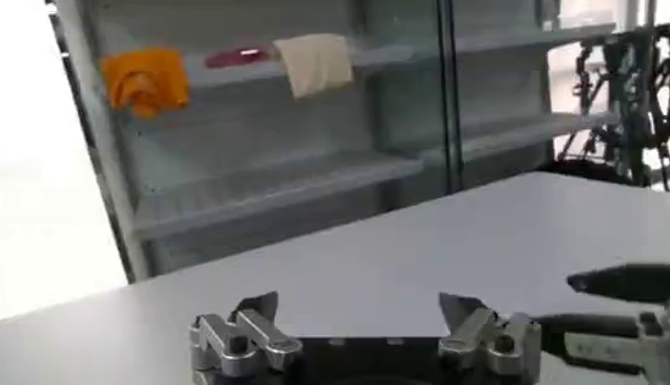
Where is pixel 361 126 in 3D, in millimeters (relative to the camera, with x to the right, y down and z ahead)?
(105, -266, 1624)

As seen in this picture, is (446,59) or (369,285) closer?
(369,285)

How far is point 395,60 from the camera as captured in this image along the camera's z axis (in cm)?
126.0

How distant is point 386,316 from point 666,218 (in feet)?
1.332

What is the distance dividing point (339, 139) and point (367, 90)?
0.219 m

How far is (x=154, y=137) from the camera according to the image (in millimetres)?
1341

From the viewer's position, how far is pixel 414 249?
52.5cm

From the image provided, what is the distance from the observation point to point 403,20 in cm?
131.1

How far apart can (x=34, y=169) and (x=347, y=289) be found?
57.31 inches

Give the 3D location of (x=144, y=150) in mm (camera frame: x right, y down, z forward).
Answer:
(-634, -139, 1337)

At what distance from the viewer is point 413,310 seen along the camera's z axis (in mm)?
389

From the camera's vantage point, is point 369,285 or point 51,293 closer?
point 369,285

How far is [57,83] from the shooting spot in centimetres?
138.1

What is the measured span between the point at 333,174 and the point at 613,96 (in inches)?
61.74

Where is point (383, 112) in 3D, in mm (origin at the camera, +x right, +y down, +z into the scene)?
(188, -311, 1581)

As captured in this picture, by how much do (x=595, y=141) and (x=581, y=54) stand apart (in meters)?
0.470

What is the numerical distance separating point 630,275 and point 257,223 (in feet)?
4.367

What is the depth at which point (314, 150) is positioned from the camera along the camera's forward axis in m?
1.575

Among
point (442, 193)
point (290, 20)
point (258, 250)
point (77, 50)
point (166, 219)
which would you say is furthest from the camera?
point (290, 20)

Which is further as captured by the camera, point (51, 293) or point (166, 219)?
point (51, 293)

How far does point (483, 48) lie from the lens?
1355 millimetres

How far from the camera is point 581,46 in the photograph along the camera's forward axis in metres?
2.133

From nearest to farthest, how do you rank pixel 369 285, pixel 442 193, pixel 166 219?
pixel 369 285
pixel 166 219
pixel 442 193
